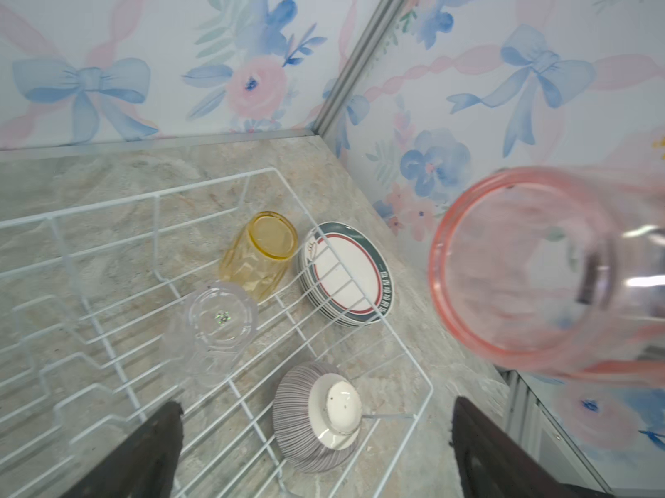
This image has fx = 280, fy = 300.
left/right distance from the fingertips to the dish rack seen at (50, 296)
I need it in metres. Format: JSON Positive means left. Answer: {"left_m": 0.263}
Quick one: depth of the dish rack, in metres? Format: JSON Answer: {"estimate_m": 0.285}
